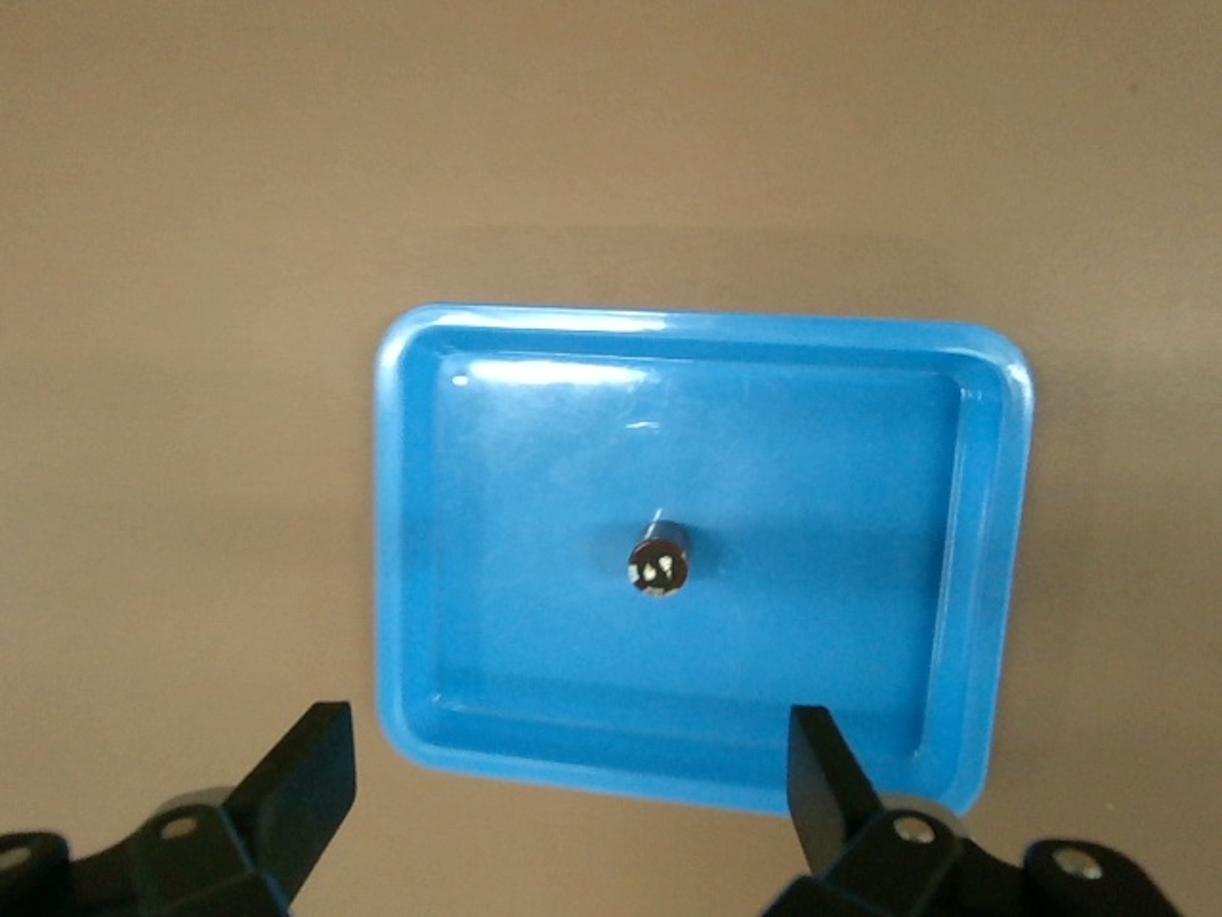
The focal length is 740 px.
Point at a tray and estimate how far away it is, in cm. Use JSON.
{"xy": [411, 574], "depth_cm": 42.1}
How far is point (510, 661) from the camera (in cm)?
43.5
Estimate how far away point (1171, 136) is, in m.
0.35
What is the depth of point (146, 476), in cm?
45.0
